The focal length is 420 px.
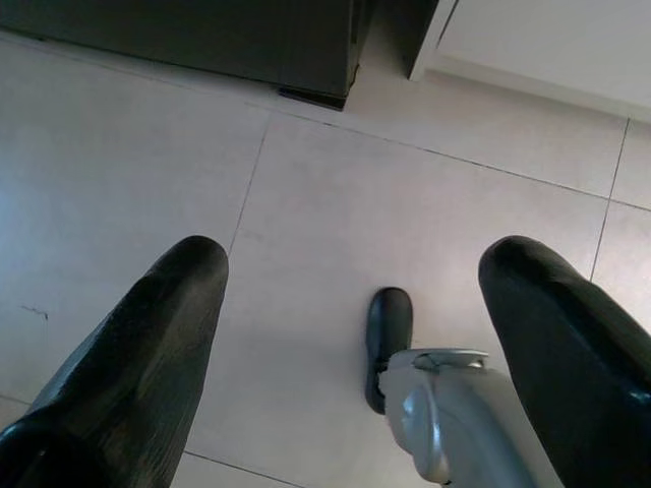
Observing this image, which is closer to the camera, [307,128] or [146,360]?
[146,360]

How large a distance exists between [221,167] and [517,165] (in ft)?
1.534

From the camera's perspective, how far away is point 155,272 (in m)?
0.086

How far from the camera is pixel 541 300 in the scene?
7.9 cm

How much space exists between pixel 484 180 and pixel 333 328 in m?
0.332

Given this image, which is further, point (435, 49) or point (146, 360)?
point (435, 49)

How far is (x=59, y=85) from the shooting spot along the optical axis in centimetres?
67.6

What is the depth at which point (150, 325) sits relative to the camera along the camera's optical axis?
6.6 centimetres

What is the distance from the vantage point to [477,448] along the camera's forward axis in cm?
22.4

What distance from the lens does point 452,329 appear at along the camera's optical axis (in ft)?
2.112

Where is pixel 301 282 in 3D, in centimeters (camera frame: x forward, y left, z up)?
(65.1, 4.1, -5.8)

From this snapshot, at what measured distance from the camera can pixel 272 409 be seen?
2.095 feet

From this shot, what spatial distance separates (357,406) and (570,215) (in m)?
0.444

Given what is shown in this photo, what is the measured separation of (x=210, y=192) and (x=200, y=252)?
595 mm

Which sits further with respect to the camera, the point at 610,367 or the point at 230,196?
the point at 230,196

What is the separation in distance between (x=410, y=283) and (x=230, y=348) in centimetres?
29.6

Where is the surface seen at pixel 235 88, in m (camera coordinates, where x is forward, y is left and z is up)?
(0.672, 0.149, 0.252)

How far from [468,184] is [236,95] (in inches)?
15.58

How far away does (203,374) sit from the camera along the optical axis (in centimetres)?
9.3

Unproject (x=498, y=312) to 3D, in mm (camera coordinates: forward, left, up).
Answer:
(98, -40, -16)

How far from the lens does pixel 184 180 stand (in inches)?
26.10
